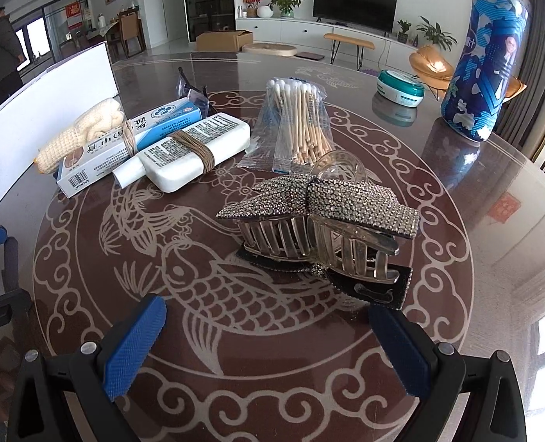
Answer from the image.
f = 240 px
At what distance from the camera does the teal-lidded jar at (401, 88) appear?
[A] 88 millimeters
[B] 252 millimeters
[C] 149 millimeters
[D] 426 millimeters
Answer: [B] 252 millimeters
If you measured straight from the white bottle at (187, 152) to the teal-lidded jar at (401, 88) with a ruler, what would you get?
[A] 162 millimeters
[B] 282 millimeters
Answer: [B] 282 millimeters
Tell me how far into the scene the white bottle at (187, 152) sits, measured from the camera.
[A] 157 millimeters
[B] 87 millimeters
[C] 285 millimeters
Answer: [A] 157 millimeters
The spot at (380, 99) is how far from the camera?
[A] 153 millimeters
[B] 889 millimeters
[C] 495 millimeters
[D] 276 millimeters
Answer: [D] 276 millimeters
Which of the spot at (103, 224) or the spot at (118, 343) is the shorter distance from the camera?
[A] the spot at (103, 224)
[B] the spot at (118, 343)
Answer: [B] the spot at (118, 343)
Q: distance between the spot at (120, 406) and the spot at (266, 187)?
[A] 85 millimeters
[B] 349 millimeters
[C] 218 millimeters
[D] 136 millimeters
Answer: [D] 136 millimeters
Calculate the distance from the spot at (103, 224) to the spot at (118, 343).
[A] 203 millimeters
[B] 30 millimeters
[C] 57 millimeters
[D] 108 millimeters
Answer: [D] 108 millimeters
